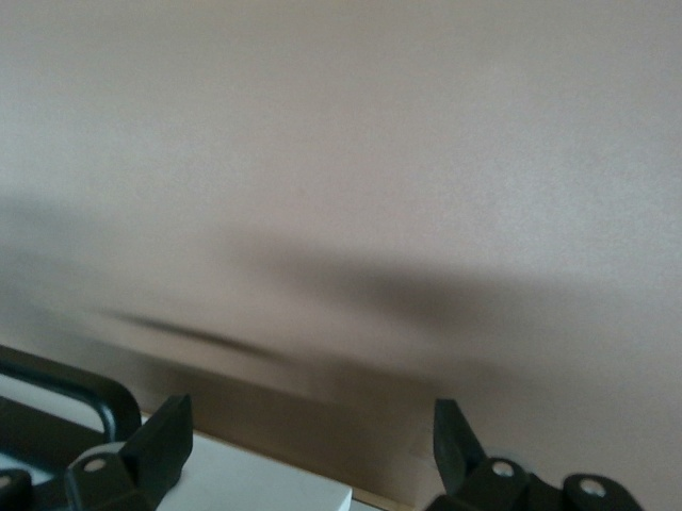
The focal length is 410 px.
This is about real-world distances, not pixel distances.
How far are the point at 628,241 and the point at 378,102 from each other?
0.171 metres

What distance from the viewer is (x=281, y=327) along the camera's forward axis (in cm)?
30.5

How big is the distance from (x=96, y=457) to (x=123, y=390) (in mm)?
140

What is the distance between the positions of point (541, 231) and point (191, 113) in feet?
0.889

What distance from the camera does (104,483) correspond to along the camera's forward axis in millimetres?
99

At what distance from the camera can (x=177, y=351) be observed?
1.112 feet

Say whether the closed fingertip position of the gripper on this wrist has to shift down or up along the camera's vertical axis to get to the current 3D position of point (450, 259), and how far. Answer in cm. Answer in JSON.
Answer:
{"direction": "up", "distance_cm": 5.8}

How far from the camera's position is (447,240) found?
26.3cm

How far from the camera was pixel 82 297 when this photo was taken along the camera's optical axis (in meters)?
0.374

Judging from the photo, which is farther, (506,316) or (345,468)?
(345,468)

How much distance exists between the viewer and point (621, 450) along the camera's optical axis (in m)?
0.234

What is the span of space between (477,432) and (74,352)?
0.358 metres

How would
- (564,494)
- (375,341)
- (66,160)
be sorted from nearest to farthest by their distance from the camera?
(564,494), (375,341), (66,160)

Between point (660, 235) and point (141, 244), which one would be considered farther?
point (141, 244)

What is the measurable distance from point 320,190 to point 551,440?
0.217 meters

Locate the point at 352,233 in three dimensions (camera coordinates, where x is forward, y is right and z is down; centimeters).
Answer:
(28.4, 0.6, -1.6)

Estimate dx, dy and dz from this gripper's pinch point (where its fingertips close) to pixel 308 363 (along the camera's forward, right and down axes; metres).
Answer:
(0.135, -0.015, 0.017)

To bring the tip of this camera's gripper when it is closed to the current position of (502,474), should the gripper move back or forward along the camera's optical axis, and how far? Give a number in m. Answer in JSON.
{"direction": "back", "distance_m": 0.063}

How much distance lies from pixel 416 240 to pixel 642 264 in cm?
12.7

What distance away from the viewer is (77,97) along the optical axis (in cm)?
36.7

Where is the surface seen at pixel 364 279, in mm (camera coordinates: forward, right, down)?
(282, 14, 15)

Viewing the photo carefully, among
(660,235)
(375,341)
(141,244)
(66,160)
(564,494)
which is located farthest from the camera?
(66,160)

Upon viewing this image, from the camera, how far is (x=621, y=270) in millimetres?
230

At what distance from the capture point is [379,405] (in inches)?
11.09

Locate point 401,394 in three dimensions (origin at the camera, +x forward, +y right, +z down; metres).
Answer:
(0.276, 0.039, 0.092)

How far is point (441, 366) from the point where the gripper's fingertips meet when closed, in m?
0.127

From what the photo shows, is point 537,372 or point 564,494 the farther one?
point 537,372
